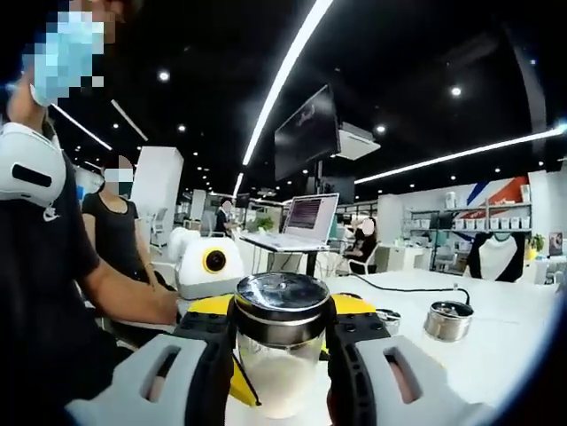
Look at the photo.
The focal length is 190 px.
In terms of distance to the camera, which is greater: point (409, 119) or point (273, 320)? Point (409, 119) sits farther back.
Check whether the distance from the camera to point (325, 230) exceeds 1 metre. Yes or no? No.
Along the viewing direction, how far away is point (315, 95)? 0.76 metres.
From the camera, how far is point (188, 209)? Maybe 6.09 metres.
How far does the camera sit from point (219, 82)? Depth: 2.29 metres.
How much distance separates the camera from point (371, 114)? That's 2.64 metres.
